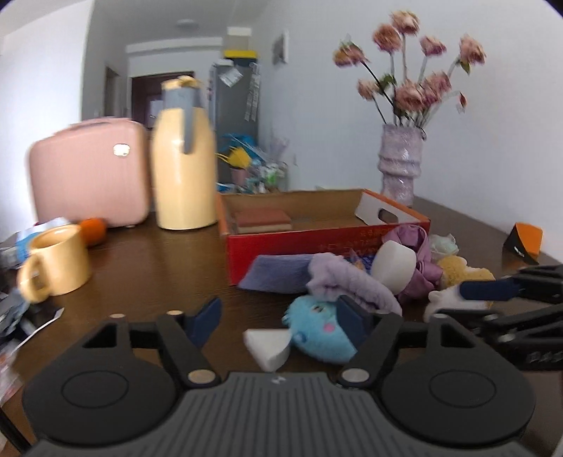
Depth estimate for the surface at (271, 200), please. 53.1cm
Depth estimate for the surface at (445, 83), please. 49.0cm
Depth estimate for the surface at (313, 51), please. 145.1cm
